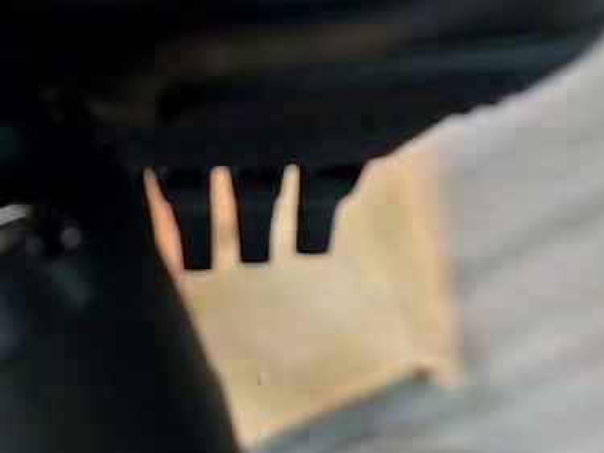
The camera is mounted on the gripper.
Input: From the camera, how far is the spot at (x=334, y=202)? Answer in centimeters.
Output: 12.5 centimeters
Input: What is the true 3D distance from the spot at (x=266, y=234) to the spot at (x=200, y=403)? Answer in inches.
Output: 3.4 inches
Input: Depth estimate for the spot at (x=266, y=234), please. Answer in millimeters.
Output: 144 millimeters
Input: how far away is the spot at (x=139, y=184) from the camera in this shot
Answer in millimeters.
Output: 63 millimeters
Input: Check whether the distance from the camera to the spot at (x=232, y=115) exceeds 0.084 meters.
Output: No
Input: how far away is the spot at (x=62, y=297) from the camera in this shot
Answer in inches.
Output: 1.8 inches
